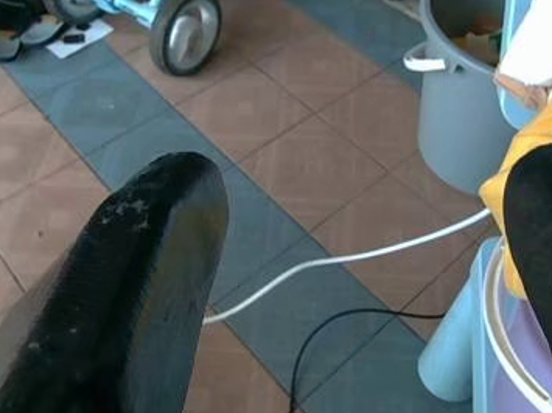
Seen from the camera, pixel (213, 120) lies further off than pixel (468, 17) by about 7 inches.
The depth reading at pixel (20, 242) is 41 inches.
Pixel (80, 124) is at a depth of 46 inches.
